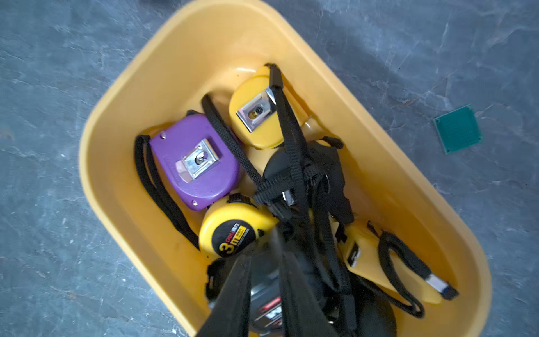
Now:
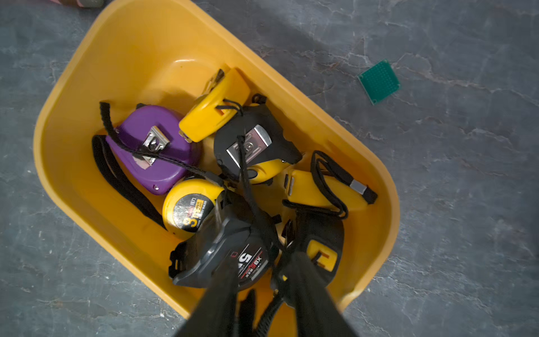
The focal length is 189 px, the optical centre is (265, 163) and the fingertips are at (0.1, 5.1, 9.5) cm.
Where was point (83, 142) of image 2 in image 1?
[126, 140]
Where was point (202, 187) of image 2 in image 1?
[247, 214]
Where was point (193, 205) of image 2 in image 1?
[234, 231]
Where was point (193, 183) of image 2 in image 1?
[238, 208]
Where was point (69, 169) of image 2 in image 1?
[109, 170]
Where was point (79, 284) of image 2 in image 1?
[94, 280]
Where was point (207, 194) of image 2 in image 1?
[252, 222]
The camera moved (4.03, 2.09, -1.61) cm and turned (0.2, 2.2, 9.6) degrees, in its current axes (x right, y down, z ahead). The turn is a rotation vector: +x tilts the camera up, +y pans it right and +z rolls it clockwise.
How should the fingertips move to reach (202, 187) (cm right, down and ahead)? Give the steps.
Match in image 1: (247, 214)
Lens distortion: small
With the camera's turn undone = (247, 214) rotated by (-0.2, -2.2, -9.6) degrees = (249, 218)
Disparity in x = 249 - 202 = 47 px
Pixels from centre = 249 - 265 = -16 px
Depth = (focal length · move right - pixels from centre · move ahead) / disparity = (189 · 4.03 - (-16) · (-1.61)) / 47 = (761.67 - 25.76) / 47 = 735.91 / 47 = 15.7 cm
Right of the camera = (x - centre x) · depth / focal length = (202 - 265) · 15.7 / 189 = -5.2 cm
Down from the camera = (y - centre y) · depth / focal length = (187 - 163) · 15.7 / 189 = 2.0 cm
Offset = (right, down, depth) - fingertips = (-5.2, 2.0, 15.7) - (0.1, 5.1, 9.5) = (-5.3, -3.1, 6.2) cm
Between the fingers? no
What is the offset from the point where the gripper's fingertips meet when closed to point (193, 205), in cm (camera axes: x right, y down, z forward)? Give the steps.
Match in image 1: (234, 231)
Lens distortion: small
With the camera's turn undone = (234, 231) rotated by (-0.2, -2.2, -9.6) degrees = (238, 237)
Disparity in x = 238 - 193 = 45 px
Pixels from centre = 238 - 265 = -27 px
Depth = (focal length · move right - pixels from centre · move ahead) / disparity = (189 · 4.03 - (-27) · (-1.61)) / 45 = (761.67 - 43.47) / 45 = 718.2 / 45 = 16.0 cm
Right of the camera ≈ -6.1 cm
Down from the camera ≈ 3.3 cm
Offset = (right, down, depth) - fingertips = (-6.1, 3.3, 16.0) - (0.1, 5.1, 9.5) = (-6.2, -1.8, 6.5) cm
Between the fingers? no
